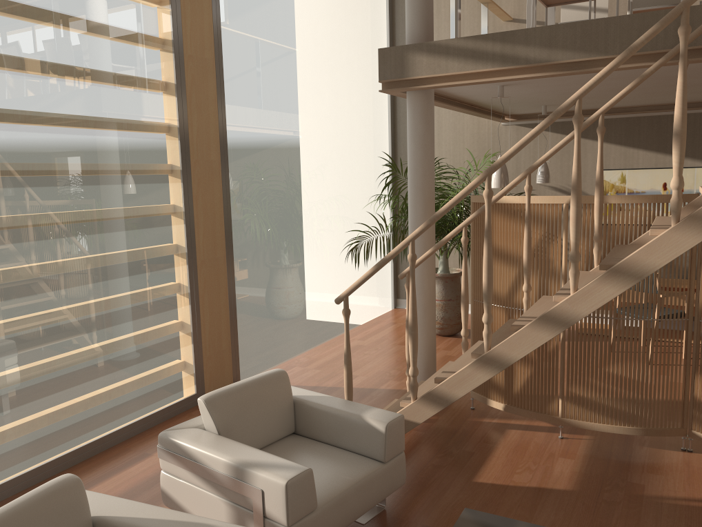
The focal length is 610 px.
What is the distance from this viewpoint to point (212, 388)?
511 centimetres

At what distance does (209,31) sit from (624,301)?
3.70 m

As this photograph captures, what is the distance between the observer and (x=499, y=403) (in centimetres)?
443

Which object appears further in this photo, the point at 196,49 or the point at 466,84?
the point at 196,49

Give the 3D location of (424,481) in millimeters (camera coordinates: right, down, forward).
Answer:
(436, 1292, 3629)

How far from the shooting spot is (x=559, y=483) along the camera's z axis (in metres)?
3.56

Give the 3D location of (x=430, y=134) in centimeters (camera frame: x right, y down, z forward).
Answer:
(58, -94, 446)

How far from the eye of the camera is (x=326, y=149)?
6.62 meters

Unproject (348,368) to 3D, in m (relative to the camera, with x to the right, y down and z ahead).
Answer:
(-0.01, 0.62, 3.60)

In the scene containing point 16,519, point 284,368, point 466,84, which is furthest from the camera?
point 284,368

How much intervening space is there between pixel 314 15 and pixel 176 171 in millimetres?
2655

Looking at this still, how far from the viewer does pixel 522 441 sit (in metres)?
4.12

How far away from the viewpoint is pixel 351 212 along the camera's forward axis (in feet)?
23.6

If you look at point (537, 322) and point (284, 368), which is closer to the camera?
point (537, 322)

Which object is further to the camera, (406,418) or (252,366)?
(252,366)

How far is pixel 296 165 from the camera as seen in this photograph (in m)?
6.13

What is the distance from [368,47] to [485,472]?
5372mm

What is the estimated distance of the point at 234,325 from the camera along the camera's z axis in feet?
17.5

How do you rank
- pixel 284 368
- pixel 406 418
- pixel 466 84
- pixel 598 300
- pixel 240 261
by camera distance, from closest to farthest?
pixel 598 300
pixel 406 418
pixel 466 84
pixel 240 261
pixel 284 368

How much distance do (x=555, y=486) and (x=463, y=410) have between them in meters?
1.22

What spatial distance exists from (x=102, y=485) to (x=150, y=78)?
275 cm

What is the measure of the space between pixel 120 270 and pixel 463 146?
4.85 meters

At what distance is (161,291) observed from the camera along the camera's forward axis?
4.57 m
